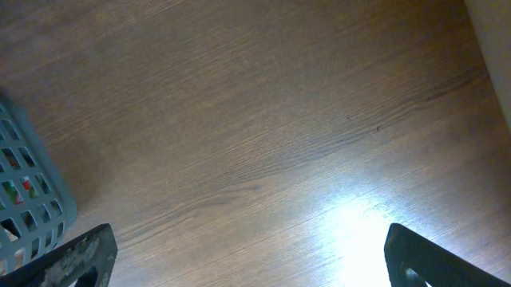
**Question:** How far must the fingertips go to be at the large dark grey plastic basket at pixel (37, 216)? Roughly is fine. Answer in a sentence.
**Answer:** From the fingertips, the distance to the large dark grey plastic basket at pixel (37, 216) comes to 30 cm.

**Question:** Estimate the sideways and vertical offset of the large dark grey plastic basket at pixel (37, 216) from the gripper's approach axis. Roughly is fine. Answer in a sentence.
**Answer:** The alignment correction needed for the large dark grey plastic basket at pixel (37, 216) in the end effector's frame is 23 cm to the left and 12 cm down.

